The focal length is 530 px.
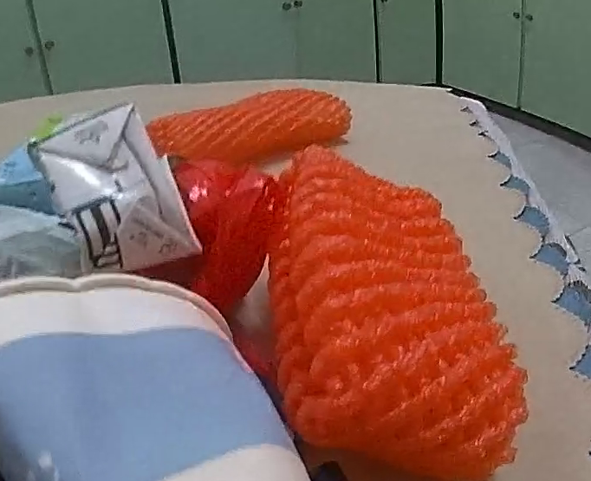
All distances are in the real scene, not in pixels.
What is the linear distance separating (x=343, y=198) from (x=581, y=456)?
108 millimetres

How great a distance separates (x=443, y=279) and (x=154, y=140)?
0.213m

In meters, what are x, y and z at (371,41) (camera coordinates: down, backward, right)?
(-0.843, -2.147, 0.353)

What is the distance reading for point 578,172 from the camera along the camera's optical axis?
1.720 metres

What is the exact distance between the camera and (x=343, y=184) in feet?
0.557

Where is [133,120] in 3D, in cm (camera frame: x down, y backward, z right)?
(-3.9, -16.1, -4.9)

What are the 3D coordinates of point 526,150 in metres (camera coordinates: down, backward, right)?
(-0.360, -1.864, 0.880)

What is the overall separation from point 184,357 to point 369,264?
0.056 metres

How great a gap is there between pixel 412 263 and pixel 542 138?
2155mm

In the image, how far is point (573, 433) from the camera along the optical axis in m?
0.144

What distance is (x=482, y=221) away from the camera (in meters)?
0.260

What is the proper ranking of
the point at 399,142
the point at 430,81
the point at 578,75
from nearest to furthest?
1. the point at 399,142
2. the point at 578,75
3. the point at 430,81

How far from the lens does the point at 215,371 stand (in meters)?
0.100

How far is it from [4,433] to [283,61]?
1985 millimetres

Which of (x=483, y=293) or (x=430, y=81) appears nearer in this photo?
(x=483, y=293)

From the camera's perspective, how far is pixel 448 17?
229.2 centimetres

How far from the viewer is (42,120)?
1.545 ft

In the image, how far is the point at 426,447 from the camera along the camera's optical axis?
113 mm

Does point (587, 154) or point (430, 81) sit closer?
point (587, 154)

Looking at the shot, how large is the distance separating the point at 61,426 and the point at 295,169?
117mm

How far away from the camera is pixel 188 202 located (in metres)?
0.160

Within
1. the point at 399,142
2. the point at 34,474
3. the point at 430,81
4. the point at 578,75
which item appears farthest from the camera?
the point at 430,81

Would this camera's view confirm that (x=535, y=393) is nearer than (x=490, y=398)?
No
